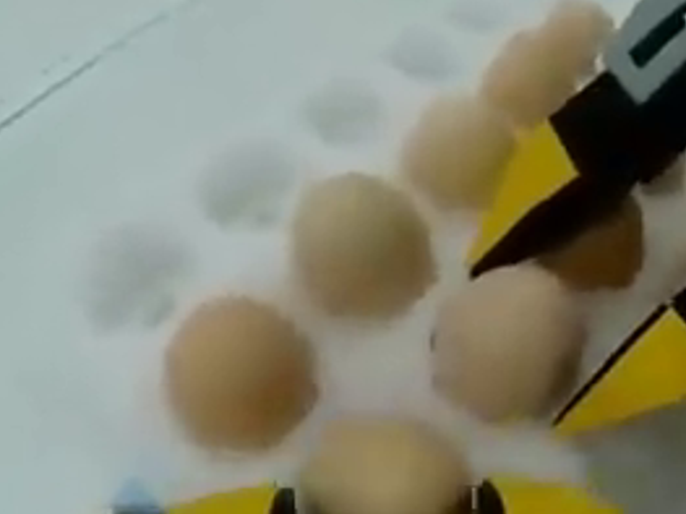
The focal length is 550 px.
- the round tan egg @ x=238, y=361 est. width: 39 mm
- the round tan egg @ x=238, y=361 z-depth: 133 mm
